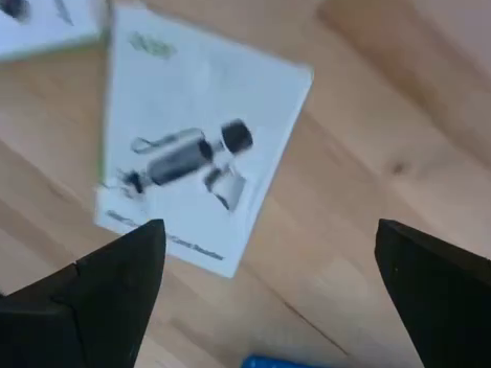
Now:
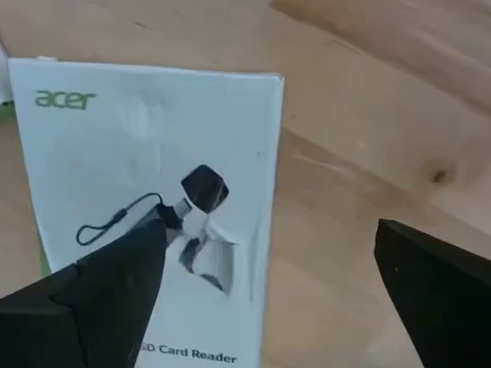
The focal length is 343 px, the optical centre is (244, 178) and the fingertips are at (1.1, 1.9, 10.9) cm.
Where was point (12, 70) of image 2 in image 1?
[119, 14]
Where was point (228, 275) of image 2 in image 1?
[235, 200]
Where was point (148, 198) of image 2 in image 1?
[193, 131]
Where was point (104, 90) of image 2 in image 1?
[184, 48]
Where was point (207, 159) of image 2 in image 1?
[242, 115]
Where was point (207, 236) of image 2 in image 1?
[229, 169]
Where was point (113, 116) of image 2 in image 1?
[181, 68]
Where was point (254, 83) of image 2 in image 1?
[291, 72]
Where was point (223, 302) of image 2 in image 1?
[226, 217]
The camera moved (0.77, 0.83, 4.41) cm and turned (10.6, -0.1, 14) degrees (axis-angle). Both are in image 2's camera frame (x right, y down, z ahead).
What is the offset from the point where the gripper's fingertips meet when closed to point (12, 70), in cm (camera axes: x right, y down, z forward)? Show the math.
Match in image 1: (119, 14)
Lens distortion: small
Without the rotation = (119, 14) rotated by (-10.6, 0.1, -14) degrees = (101, 118)
Parallax in x = 101 - 12 = 89 px
Pixels from centre = 101 - 244 = -143 px
Depth = (focal length * move right - pixels from centre * move ahead) / parallax = (343 * 0.77 - (-143) * 4.41) / 89 = (264.11 - (-630.63)) / 89 = 894.74 / 89 = 10.1 cm
Right of the camera: about -7.0 cm
Down from the camera: about -3.2 cm
Offset = (right, down, depth) - fingertips = (-7.0, -3.2, 10.1) - (1.1, 1.9, 10.9) = (-8.1, -5.1, -0.8) cm
Between the fingers? no
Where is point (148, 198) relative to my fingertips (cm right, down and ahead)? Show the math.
Match in image 1: (193, 131)
Lens distortion: small
Without the rotation = (193, 131) rotated by (-10.6, 0.1, -14) degrees = (192, 208)
Parallax in x = 192 - 148 = 44 px
Pixels from centre = 192 - 244 = -52 px
Depth = (focal length * move right - pixels from centre * move ahead) / parallax = (343 * 0.77 - (-52) * 4.41) / 44 = (264.11 - (-229.32)) / 44 = 493.43 / 44 = 11.2 cm
Right of the camera = (x - centre x) * depth / focal length = (148 - 244) * 11.2 / 343 = -3.1 cm
Down from the camera = (y - centre y) * depth / focal length = (198 - 178) * 11.2 / 343 = 0.7 cm
Offset = (right, down, depth) - fingertips = (-3.1, 0.7, 11.2) - (1.1, 1.9, 10.9) = (-4.2, -1.2, 0.3) cm
Between the fingers? maybe
